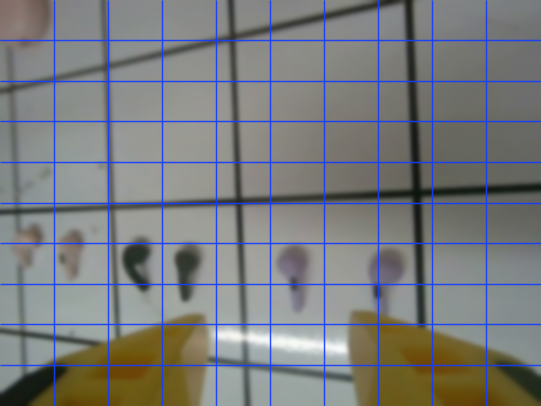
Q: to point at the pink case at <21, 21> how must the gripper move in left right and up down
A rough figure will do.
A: Adjust 19 cm left and 9 cm up.
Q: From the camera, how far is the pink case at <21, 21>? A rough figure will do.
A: 24 cm, roughly.
